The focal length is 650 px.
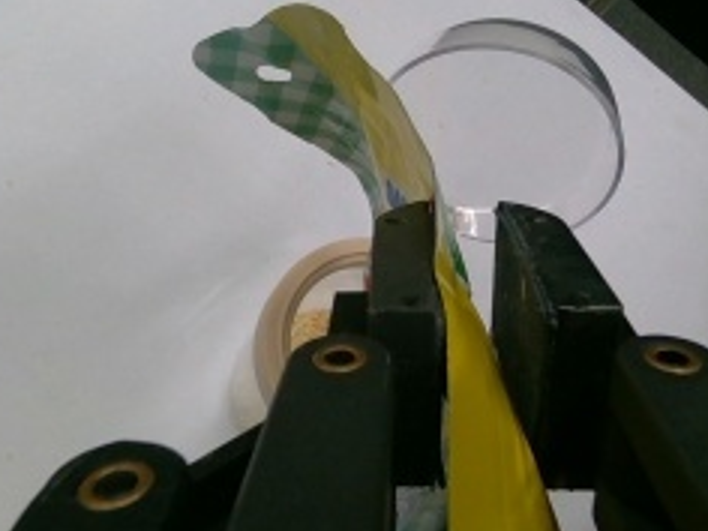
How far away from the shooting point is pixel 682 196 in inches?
16.23

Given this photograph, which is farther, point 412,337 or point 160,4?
point 160,4

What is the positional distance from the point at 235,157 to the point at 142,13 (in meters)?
0.096

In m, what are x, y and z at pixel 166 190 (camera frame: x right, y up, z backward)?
(-0.090, 0.037, -0.322)

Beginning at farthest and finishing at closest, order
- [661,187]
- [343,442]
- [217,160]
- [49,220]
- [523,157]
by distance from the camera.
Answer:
[661,187] → [217,160] → [49,220] → [523,157] → [343,442]

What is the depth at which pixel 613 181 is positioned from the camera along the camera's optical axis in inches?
7.55

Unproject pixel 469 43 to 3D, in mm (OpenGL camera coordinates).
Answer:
(32, 61, -177)

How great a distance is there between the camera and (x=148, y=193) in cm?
31.9

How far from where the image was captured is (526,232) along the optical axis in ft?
0.326

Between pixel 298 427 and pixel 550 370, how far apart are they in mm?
33

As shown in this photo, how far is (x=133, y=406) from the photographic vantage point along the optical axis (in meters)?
0.284

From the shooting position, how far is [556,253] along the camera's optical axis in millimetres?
92

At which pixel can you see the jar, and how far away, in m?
[310, 298], 0.244 m

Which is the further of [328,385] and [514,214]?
[514,214]

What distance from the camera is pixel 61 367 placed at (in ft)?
0.927

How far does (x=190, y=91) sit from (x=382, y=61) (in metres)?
0.115

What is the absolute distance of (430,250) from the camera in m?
0.098

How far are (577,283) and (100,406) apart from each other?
24.6cm
